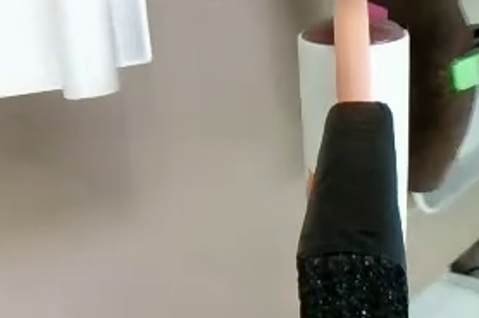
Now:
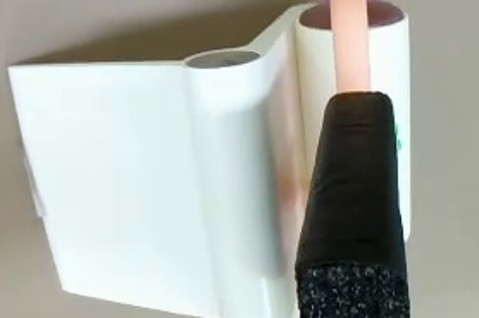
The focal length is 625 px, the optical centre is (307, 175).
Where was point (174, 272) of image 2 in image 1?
[20, 51]
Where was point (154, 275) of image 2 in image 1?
[2, 61]
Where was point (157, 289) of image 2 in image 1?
[4, 74]
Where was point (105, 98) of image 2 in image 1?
out of view
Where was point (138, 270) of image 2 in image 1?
out of view
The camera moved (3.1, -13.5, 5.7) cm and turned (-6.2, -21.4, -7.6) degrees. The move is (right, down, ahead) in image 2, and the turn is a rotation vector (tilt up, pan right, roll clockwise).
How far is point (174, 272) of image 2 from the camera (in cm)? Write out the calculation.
Match in image 1: (20, 51)
Lens distortion: too large to triangulate
Depth by eye ≈ 23.0 cm
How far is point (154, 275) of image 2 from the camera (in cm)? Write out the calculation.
Match in image 1: (2, 61)
Lens distortion: too large to triangulate
Depth by eye ≈ 23.4 cm
